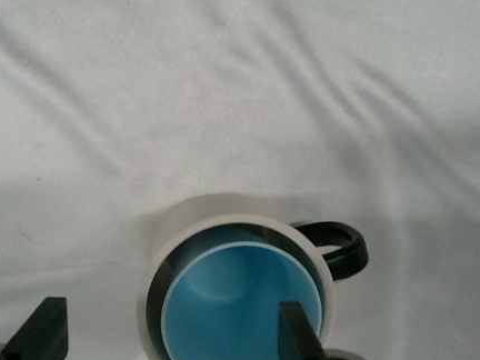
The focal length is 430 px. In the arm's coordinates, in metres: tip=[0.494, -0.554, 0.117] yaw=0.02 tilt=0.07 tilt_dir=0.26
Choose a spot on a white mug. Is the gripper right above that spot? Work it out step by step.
White mug: at (151, 307)
Where the gripper would land: (172, 293)
Offset right in the picture ≈ -0.009 m
Offset up in the picture ≈ -0.007 m
Picture right, in the arm's axes = (cos(yaw), sin(yaw)) = (cos(0.02), sin(0.02)) = (1.000, 0.020)
Picture up, in the arm's axes = (-sin(yaw), cos(yaw)) = (-0.020, 1.000)
Move = offset right × picture right + offset up × picture up = -0.009 × (1.000, 0.020) + (-0.007) × (-0.020, 1.000) = (-0.009, -0.007) m
New position = tip + move = (0.494, -0.554) + (-0.009, -0.007) = (0.485, -0.561) m
Length of the move = √((-0.009)² + (-0.007)²) = 0.011 m
Lined up (within 0.02 m)? 0.011 < 0.02, so yes
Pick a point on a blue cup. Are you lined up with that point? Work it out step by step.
Blue cup: at (241, 320)
Where the gripper would land: (172, 293)
Offset right in the picture ≈ 0.040 m
Offset up in the picture ≈ -0.038 m
Picture right, in the arm's axes = (cos(yaw), sin(yaw)) = (cos(0.02), sin(0.02)) = (1.000, 0.020)
Picture up, in the arm's axes = (-sin(yaw), cos(yaw)) = (-0.020, 1.000)
Move = offset right × picture right + offset up × picture up = 0.040 × (1.000, 0.020) + (-0.038) × (-0.020, 1.000) = (0.041, -0.037) m
New position = tip + move = (0.494, -0.554) + (0.041, -0.037) = (0.535, -0.591) m
Length of the move = √(0.041² + (-0.037)²) = 0.055 m
Lined up (within 0.02 m)? 0.055 ≥ 0.02, so no
